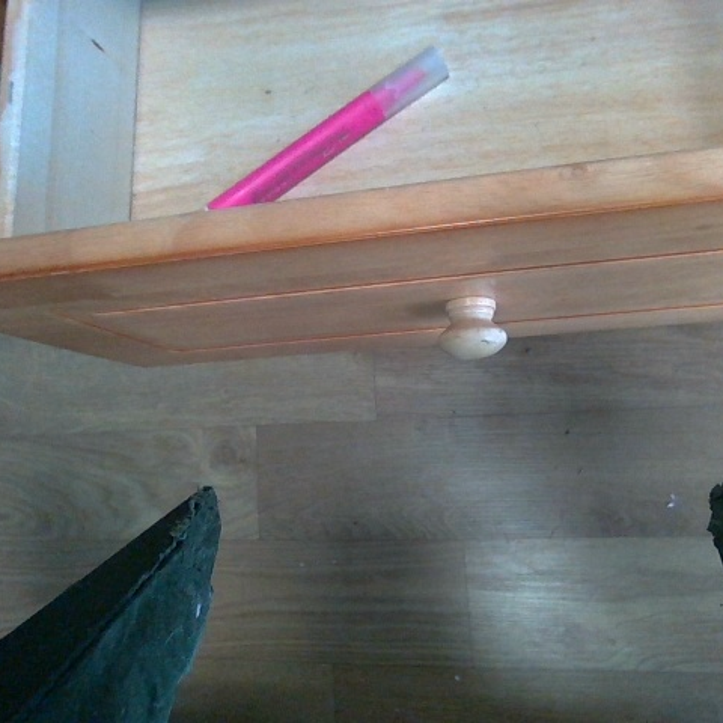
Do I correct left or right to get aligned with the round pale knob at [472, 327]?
Right!
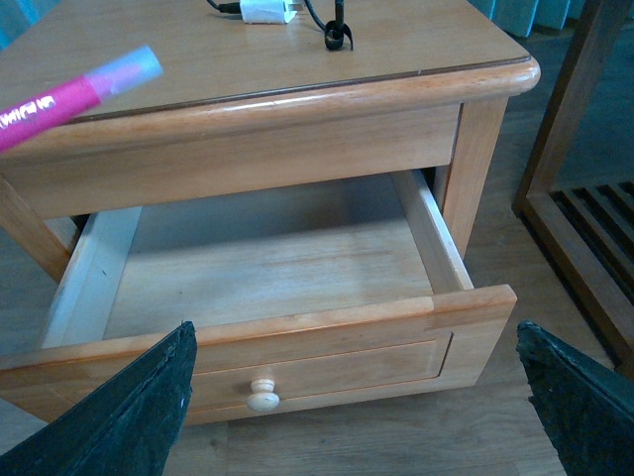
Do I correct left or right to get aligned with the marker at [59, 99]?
Left!
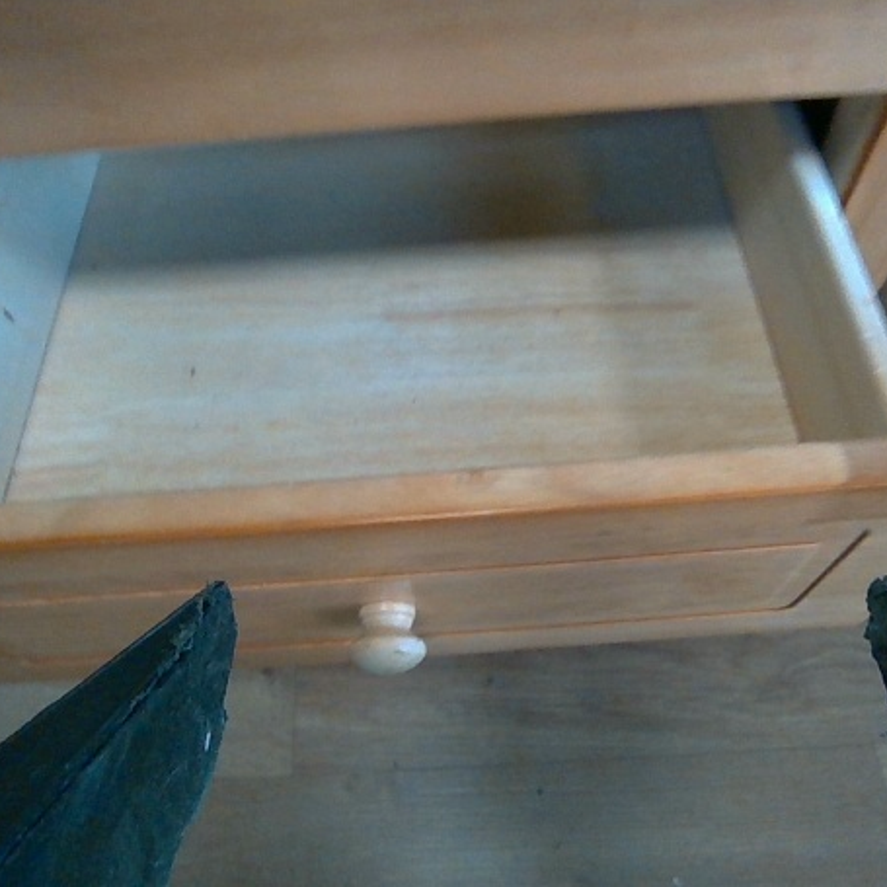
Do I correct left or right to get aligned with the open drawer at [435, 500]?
Left!
